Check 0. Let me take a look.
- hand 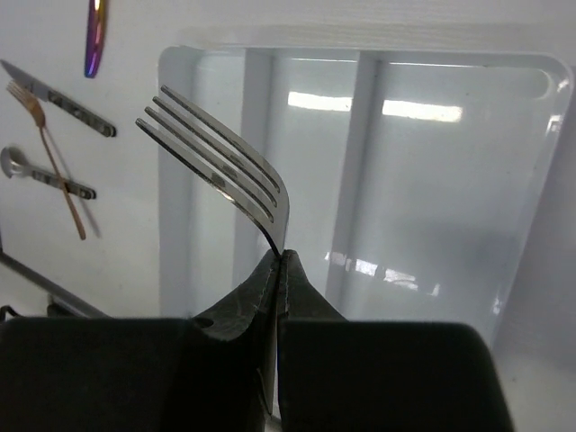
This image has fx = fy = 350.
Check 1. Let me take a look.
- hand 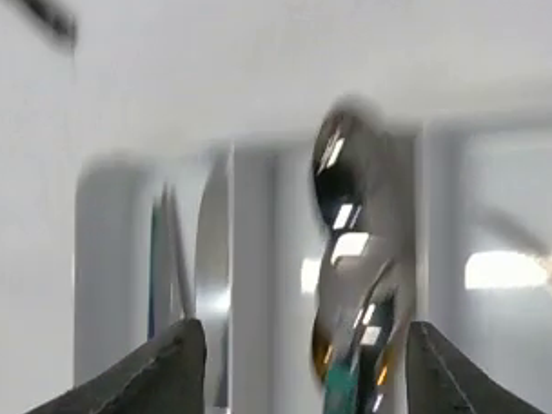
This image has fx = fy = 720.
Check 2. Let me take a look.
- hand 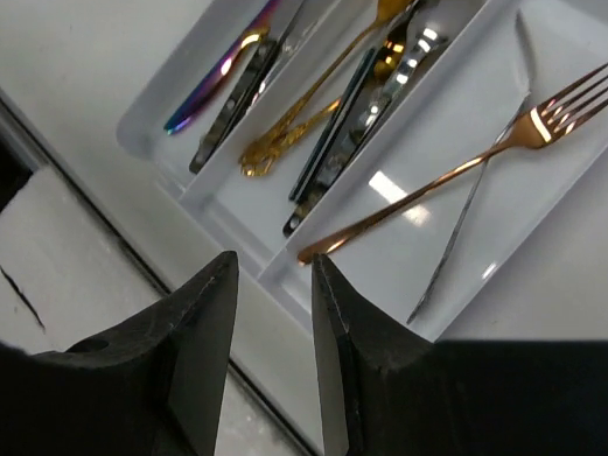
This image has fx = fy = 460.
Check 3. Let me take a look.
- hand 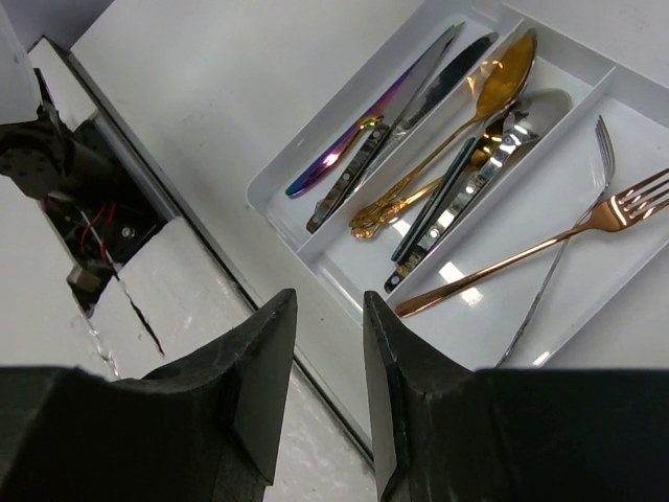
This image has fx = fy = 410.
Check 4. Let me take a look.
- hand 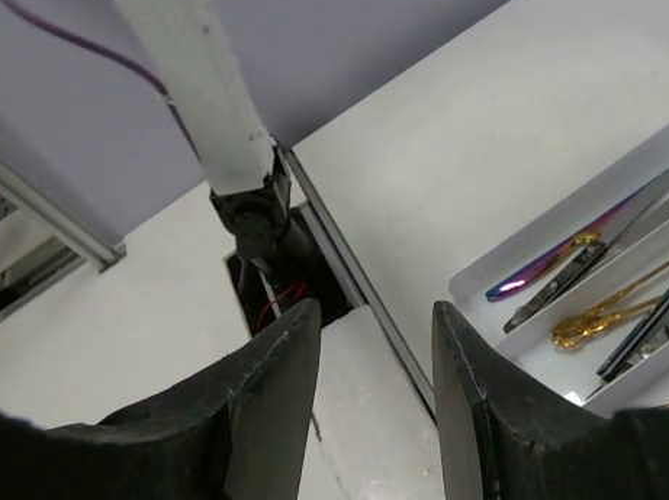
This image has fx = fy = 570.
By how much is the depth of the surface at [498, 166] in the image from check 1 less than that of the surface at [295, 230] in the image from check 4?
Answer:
13.3 in.
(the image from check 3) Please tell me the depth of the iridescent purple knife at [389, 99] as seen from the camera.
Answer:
14.6 in.
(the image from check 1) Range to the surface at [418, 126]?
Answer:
11.1 in.
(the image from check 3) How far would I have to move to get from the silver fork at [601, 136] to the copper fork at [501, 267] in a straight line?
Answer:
4.9 in.
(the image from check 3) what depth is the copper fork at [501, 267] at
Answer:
11.9 in.
